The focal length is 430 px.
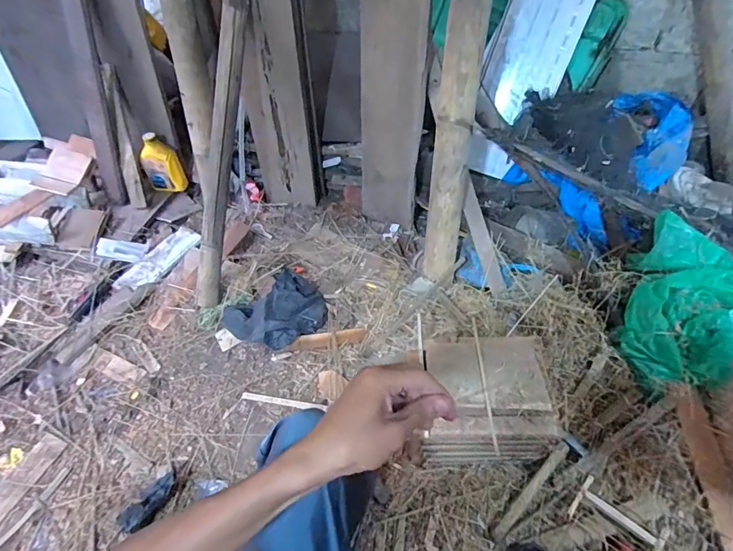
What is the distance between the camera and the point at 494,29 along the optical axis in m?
1.233

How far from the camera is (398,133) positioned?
1.167m

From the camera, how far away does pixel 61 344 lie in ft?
3.612

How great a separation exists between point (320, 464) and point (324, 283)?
2.954 feet

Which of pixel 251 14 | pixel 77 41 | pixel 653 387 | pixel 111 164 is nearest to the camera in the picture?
pixel 653 387

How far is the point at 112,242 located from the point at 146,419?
0.596m

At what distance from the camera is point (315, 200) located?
1.428 metres

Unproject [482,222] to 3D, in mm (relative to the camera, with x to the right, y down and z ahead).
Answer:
(294, -135, 1091)

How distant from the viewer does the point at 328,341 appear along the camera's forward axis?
42.15 inches

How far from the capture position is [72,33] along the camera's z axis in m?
1.175

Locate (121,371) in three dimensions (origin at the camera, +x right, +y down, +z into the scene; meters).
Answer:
(-0.609, 0.238, 1.073)

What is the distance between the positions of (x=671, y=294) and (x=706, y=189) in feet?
1.630

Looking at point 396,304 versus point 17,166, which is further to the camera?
point 17,166

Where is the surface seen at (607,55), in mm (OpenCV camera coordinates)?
(725, -662, 1294)

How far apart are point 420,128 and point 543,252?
1.485ft

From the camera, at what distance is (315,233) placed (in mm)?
1339

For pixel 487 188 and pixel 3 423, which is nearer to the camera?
pixel 3 423

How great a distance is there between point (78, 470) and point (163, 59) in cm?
135.9

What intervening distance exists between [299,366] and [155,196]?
2.668 ft

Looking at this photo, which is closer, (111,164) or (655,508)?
(655,508)

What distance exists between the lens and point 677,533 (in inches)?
30.25

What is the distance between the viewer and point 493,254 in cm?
109.3

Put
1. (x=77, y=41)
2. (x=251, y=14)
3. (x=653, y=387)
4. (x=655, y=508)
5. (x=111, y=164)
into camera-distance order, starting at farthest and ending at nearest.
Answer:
(x=111, y=164) → (x=77, y=41) → (x=251, y=14) → (x=653, y=387) → (x=655, y=508)
